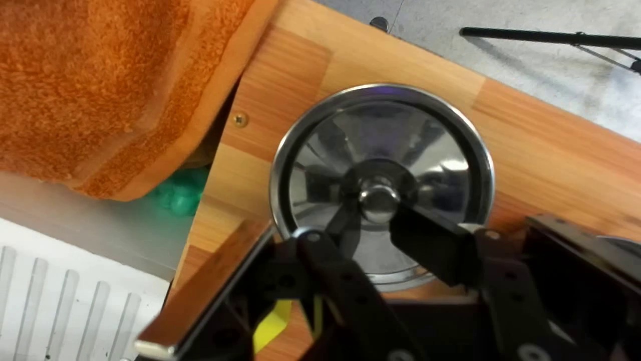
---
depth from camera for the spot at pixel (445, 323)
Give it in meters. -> The spot at pixel (445, 323) sits about 0.088 m away.
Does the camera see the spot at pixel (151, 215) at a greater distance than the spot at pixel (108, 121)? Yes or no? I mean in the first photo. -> yes
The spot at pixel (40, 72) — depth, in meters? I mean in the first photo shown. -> The spot at pixel (40, 72) sits about 0.145 m away.
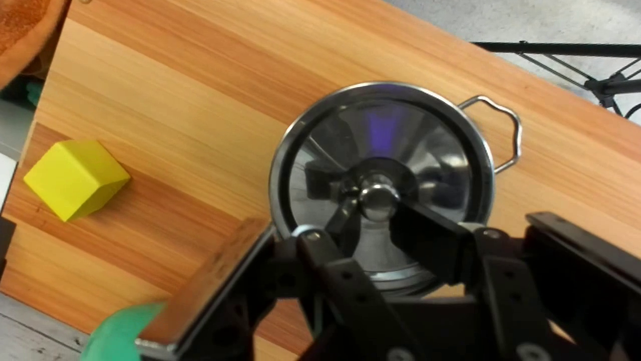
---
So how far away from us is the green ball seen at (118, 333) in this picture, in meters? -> About 0.182 m from the camera.
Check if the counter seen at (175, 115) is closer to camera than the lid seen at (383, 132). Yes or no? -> no
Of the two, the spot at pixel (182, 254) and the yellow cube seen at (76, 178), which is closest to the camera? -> Going with the yellow cube seen at (76, 178).
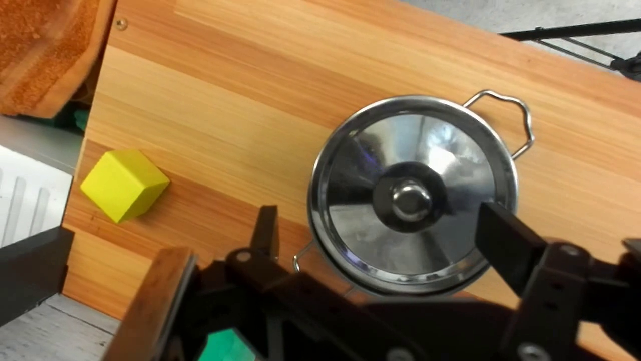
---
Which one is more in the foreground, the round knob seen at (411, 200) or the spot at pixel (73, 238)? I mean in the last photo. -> The round knob seen at (411, 200) is closer to the camera.
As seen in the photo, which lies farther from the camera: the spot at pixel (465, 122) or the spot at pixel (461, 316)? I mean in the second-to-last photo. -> The spot at pixel (465, 122) is further.
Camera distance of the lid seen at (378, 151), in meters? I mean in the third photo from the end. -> Somewhere near 0.178 m.
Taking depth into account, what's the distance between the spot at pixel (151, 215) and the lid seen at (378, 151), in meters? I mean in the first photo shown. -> Roughly 0.167 m in a straight line.
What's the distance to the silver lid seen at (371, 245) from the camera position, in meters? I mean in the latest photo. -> 0.211 m or so.
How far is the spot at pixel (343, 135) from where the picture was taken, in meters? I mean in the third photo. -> Somewhere near 0.200 m.
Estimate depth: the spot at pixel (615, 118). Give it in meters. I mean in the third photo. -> Depth: 0.203 m.
